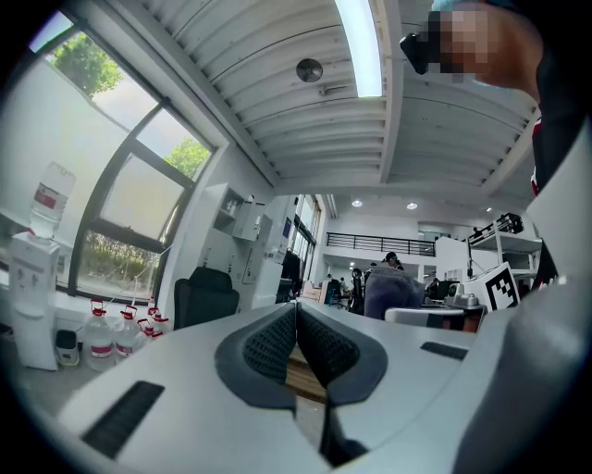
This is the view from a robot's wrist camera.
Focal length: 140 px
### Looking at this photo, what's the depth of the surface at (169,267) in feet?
4.0

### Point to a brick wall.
not in view

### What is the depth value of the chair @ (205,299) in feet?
3.2

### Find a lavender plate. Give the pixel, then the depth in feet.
not found

